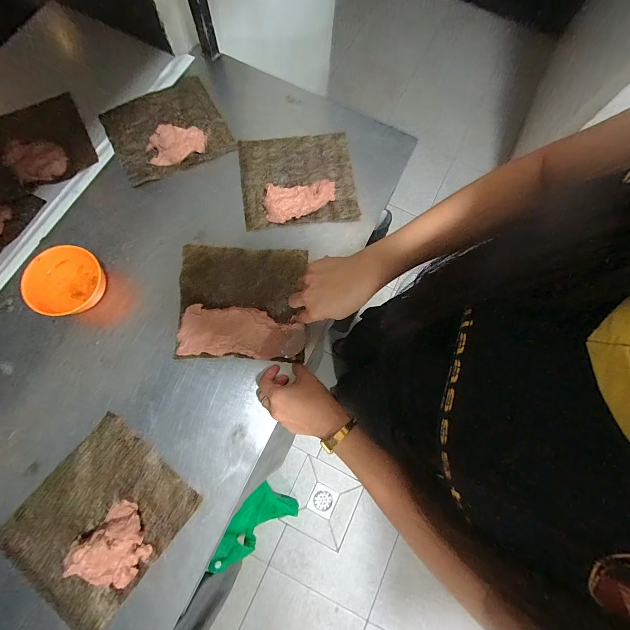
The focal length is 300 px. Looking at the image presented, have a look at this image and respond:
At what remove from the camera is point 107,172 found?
53.2 centimetres

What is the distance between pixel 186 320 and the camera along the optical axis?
463 mm

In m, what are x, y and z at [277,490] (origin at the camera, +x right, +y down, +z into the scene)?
(-0.143, 0.671, 1.143)

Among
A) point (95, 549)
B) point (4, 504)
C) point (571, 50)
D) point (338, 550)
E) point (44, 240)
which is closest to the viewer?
point (95, 549)

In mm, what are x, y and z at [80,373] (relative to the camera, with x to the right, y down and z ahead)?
(-349, 87, 446)

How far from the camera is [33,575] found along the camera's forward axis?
0.382 m

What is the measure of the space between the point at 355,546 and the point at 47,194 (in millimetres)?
1386

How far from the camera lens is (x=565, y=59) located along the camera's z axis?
1315mm

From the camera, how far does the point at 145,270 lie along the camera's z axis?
1.642 ft

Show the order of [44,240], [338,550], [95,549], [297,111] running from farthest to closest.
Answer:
1. [338,550]
2. [297,111]
3. [44,240]
4. [95,549]

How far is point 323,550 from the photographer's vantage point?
3.647ft

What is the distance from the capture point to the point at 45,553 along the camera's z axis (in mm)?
384

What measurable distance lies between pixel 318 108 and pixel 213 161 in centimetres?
22.6

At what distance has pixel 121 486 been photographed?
409mm

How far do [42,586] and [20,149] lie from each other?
0.646m

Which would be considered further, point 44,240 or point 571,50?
point 571,50

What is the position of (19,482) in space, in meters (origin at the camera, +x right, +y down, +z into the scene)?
(-0.400, 0.226, 0.405)

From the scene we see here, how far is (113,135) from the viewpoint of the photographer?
54.7 centimetres

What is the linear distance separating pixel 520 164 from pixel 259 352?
395 millimetres

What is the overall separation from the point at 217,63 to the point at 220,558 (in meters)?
1.279

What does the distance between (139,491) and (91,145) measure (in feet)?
1.945

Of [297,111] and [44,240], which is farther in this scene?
[297,111]

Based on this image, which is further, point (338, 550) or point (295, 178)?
point (338, 550)
